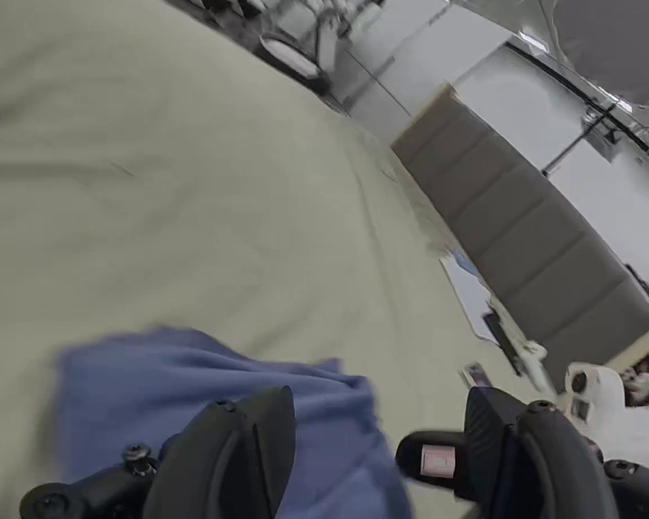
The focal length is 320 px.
camera range to pixel (x=645, y=215):
397.5 centimetres
camera range to pixel (x=197, y=24):
70.1 centimetres
camera range to pixel (x=635, y=127):
388.1 centimetres
camera range to pixel (x=442, y=142):
107.7 centimetres
camera range to pixel (x=185, y=278):
24.0 centimetres
camera range to pixel (x=580, y=408):
14.4 centimetres
point-to-point distance pixel (x=580, y=408)–pixel (x=185, y=278):
29.3 centimetres
sensor-to-pixel (x=406, y=370) distance:
35.0 centimetres
